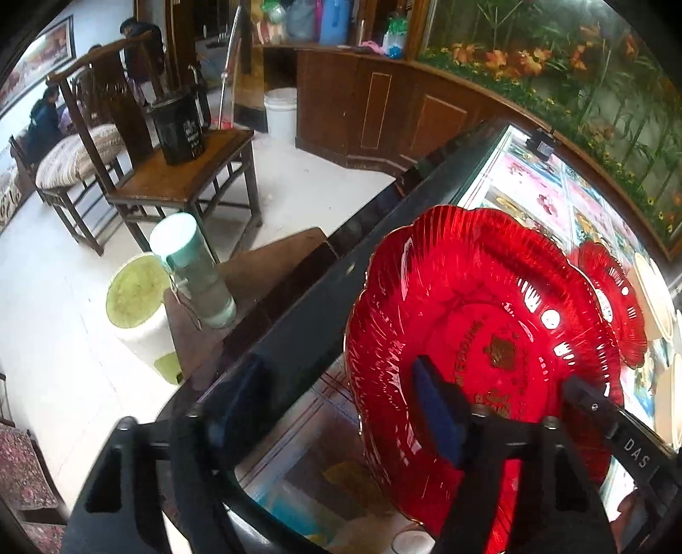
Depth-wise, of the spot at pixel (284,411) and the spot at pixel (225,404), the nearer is the spot at pixel (225,404).
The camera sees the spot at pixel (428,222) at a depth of 0.154 m.
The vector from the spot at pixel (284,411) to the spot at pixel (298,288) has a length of 0.078 m.
